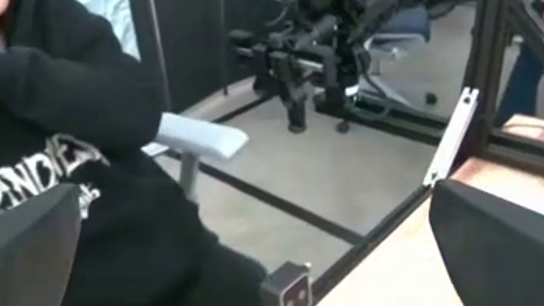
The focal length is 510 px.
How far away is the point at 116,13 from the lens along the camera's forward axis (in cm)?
250.9

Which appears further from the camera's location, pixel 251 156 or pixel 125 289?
pixel 251 156

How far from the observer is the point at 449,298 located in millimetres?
542

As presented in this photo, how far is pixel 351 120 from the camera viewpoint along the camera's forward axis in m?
0.933

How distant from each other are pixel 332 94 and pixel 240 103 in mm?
2351

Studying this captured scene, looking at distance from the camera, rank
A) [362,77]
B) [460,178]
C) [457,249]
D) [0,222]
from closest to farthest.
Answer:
[0,222] → [457,249] → [460,178] → [362,77]

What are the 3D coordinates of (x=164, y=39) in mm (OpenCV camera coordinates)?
(-620, -649, 2837)

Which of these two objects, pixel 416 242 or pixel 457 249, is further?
pixel 416 242

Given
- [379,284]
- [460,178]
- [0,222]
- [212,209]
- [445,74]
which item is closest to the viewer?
[0,222]

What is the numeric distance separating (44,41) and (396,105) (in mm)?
598

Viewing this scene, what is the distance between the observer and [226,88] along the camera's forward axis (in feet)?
10.960

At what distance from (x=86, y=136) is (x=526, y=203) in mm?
571

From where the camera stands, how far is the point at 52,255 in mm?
88

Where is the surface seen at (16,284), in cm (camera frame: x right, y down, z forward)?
(-4.0, 2.0, 7.6)

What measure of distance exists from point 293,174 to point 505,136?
1680mm

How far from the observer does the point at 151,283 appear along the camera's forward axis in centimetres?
65.6

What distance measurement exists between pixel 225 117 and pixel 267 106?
0.289 m

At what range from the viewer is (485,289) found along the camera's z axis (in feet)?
0.312

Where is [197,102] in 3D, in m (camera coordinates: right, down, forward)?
(-0.477, -0.321, 3.157)

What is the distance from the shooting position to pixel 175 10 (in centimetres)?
284.2

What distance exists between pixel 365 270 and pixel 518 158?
12.97 inches

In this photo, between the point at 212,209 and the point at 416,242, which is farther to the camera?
the point at 212,209

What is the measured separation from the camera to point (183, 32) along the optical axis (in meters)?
2.921
